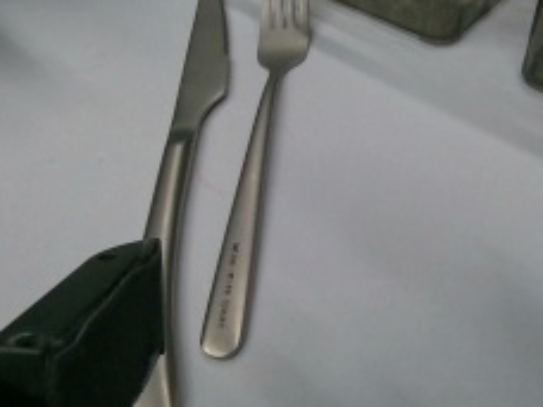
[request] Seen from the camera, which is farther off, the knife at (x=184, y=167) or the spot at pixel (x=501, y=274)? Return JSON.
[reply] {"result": "knife at (x=184, y=167)"}
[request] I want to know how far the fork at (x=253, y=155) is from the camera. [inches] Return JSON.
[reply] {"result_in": 7.9}
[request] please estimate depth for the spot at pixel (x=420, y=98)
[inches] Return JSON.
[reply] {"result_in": 8.0}
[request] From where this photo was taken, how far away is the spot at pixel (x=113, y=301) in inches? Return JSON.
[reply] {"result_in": 3.0}
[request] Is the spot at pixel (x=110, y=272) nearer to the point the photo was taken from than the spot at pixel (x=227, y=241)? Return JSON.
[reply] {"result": true}
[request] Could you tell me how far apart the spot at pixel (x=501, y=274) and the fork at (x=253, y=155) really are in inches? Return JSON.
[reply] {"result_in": 3.9}
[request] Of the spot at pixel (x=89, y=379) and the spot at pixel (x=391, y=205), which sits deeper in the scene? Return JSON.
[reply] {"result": "spot at pixel (x=391, y=205)"}
